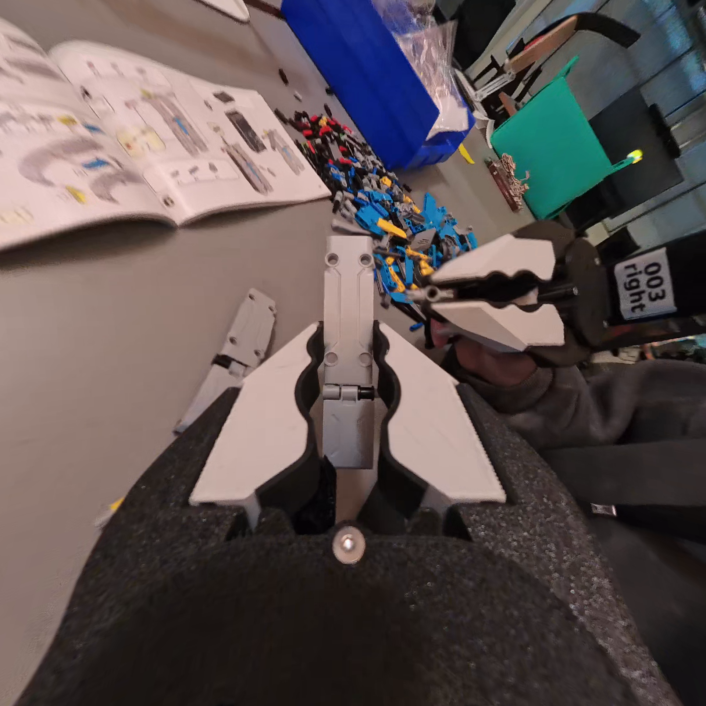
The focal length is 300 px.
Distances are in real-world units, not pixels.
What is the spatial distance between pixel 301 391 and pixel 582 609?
0.249ft

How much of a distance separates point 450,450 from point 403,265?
323 millimetres

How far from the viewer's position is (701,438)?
0.875 feet

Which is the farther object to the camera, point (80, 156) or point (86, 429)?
point (80, 156)

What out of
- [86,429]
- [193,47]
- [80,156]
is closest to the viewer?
[86,429]

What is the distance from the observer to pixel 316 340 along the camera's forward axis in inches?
4.72

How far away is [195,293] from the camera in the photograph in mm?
197

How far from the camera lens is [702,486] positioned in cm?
22.4

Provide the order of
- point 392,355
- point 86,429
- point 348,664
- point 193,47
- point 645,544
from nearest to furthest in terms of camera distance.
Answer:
1. point 348,664
2. point 392,355
3. point 86,429
4. point 645,544
5. point 193,47

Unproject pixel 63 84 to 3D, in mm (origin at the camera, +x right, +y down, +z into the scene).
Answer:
(-173, -160, 177)

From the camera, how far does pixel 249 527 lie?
2.48 inches

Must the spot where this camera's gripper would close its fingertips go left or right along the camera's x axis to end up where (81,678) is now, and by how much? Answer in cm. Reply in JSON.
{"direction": "left", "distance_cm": 3.5}

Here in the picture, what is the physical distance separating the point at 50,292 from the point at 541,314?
261mm

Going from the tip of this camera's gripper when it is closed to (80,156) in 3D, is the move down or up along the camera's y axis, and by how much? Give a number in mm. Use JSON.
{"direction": "up", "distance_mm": 93}

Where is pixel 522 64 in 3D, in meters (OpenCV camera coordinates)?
(0.686, -1.170, 1.199)

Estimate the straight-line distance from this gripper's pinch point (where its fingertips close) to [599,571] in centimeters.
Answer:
12.2

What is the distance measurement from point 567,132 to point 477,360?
1265 millimetres

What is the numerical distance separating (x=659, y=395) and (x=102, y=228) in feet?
1.683

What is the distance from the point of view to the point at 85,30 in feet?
0.705

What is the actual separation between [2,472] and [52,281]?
0.091 metres

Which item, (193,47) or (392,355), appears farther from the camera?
(193,47)

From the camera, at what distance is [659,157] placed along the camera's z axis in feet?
14.406

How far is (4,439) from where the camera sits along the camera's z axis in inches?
4.81

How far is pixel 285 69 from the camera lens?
37.6 cm

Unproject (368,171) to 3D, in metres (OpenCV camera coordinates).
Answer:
(0.021, -0.244, 0.400)

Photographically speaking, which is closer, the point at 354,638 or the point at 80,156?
the point at 354,638

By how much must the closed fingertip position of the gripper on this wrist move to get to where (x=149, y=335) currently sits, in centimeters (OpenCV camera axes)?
(-11.7, 0.4, 1.7)
